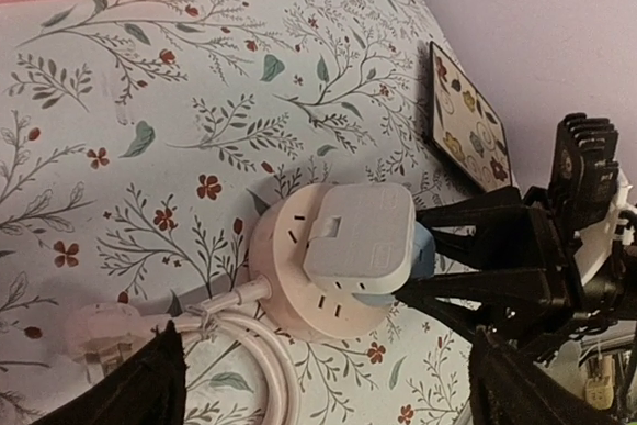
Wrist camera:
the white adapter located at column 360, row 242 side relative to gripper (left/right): right
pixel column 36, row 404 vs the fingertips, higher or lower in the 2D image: lower
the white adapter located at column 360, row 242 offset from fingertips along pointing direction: 0.09 m
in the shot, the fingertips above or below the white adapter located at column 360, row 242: below
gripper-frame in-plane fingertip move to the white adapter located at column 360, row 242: right by 0.02 m, down by 0.03 m
